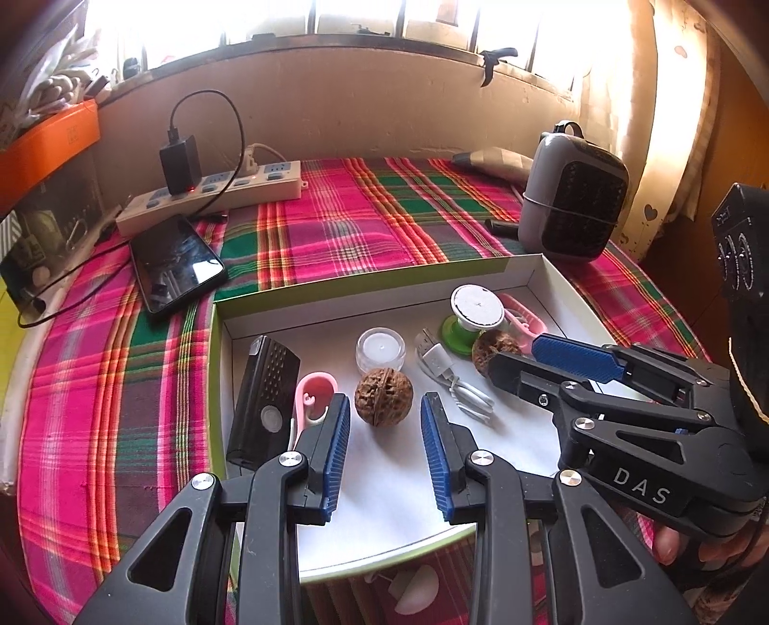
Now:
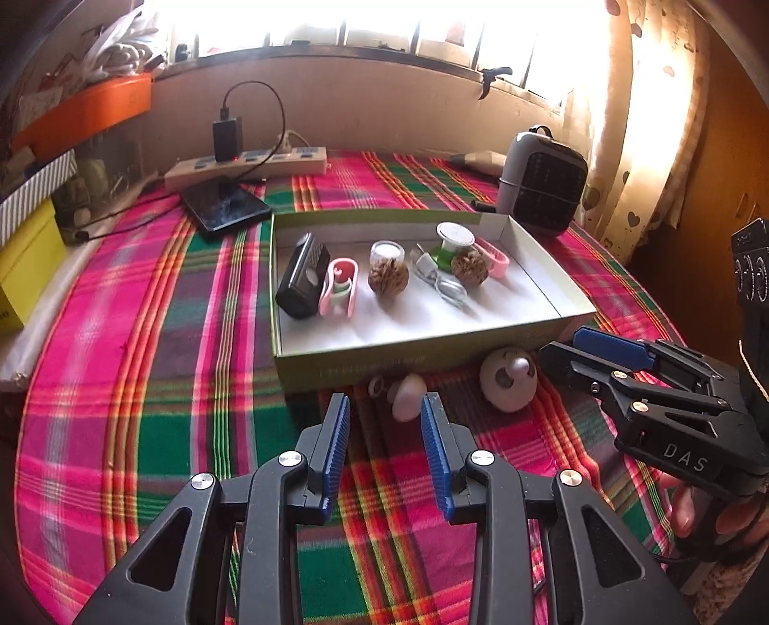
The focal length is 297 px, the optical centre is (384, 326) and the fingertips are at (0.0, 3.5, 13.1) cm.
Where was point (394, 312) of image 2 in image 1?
[395, 449]
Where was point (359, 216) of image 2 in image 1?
[340, 286]
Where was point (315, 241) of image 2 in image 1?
[273, 348]
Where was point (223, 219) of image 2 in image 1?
[169, 290]
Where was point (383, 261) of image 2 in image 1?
[374, 379]
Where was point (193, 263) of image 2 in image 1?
[138, 364]
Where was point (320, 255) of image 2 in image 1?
[282, 369]
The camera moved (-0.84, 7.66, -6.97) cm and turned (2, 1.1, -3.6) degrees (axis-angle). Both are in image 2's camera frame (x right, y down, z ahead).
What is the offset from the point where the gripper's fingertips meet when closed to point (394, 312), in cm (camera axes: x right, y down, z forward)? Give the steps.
In image 1: (395, 449)
Lens distortion: small
With the camera's turn undone = (395, 449) rotated by (-2, -1.1, 3.6) degrees = (381, 462)
Parallax in y = 462 − 312 = 150 px
Pixels from centre = 462 − 326 = 136 px
Depth = (focal length × move down − pixels from centre × move ahead) ÷ parallax = (297 × 7.66 − 136 × (-6.97)) ÷ 150 = (2275.02 − (-947.92)) ÷ 150 = 3222.94 ÷ 150 = 21.5 cm
Right of the camera = (x − centre x) × depth ÷ focal length = (394 − 384) × 21.5 ÷ 297 = 0.7 cm
Down from the camera = (y − centre y) × depth ÷ focal length = (312 − 326) × 21.5 ÷ 297 = -1.0 cm
Offset = (right, down, depth) − fingertips = (0.7, -1.0, 21.5) − (0.0, 3.5, 13.1) = (0.7, -4.5, 8.4) cm
Between the fingers? no
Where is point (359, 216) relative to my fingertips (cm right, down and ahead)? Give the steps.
In image 1: (340, 286)
Lens distortion: too large to triangulate
Estimated depth ≈ 24.3 cm
Right of the camera ≈ -2.2 cm
Down from the camera ≈ -9.6 cm
Offset = (right, down, depth) − fingertips = (-2.2, -9.6, 24.3) − (0.0, 3.5, 13.1) = (-2.2, -13.1, 11.2) cm
Between the fingers? no
